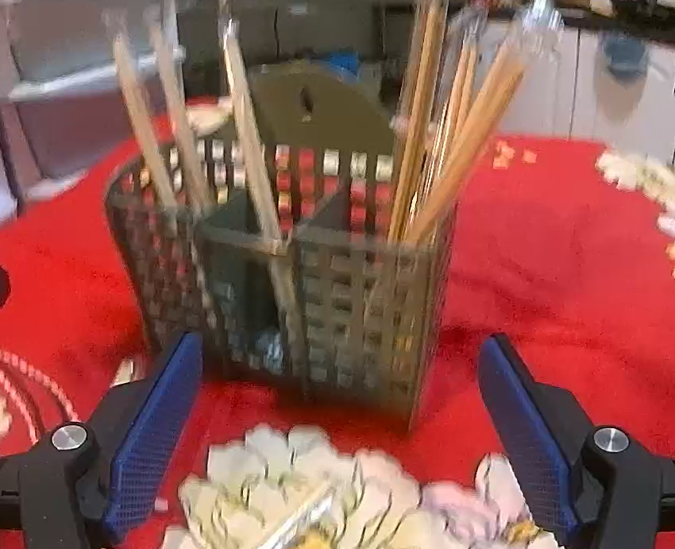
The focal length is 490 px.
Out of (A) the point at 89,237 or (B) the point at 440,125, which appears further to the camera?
(A) the point at 89,237

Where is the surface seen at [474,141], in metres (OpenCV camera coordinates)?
(0.048, -0.046, 0.160)

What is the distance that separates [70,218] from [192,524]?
0.377 m

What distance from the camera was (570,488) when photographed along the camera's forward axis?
70 millimetres

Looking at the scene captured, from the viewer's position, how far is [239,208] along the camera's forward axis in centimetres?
24.8

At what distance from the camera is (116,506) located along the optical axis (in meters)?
0.066

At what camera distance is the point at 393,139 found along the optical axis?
24.1cm

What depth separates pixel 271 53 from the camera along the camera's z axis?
1.377 m

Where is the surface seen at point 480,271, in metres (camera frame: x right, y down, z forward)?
(0.104, -0.001, 0.346)

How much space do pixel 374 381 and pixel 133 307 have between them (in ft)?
0.615

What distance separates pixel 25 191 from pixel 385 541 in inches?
29.23

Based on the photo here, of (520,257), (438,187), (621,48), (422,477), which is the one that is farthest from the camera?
(621,48)

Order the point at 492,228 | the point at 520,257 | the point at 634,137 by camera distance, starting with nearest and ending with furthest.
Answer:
the point at 520,257
the point at 492,228
the point at 634,137

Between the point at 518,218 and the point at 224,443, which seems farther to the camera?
the point at 518,218

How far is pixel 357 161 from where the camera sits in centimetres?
25.5

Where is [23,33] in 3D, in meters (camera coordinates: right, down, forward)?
(-0.458, -0.331, 0.532)

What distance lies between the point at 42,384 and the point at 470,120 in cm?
28.3

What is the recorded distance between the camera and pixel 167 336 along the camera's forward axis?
0.285 metres

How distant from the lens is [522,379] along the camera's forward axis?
0.333ft

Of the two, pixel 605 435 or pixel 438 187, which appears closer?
pixel 605 435

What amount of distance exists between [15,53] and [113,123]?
213 millimetres

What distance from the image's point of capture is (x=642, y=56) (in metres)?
1.258

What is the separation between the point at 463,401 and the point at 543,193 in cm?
28.7
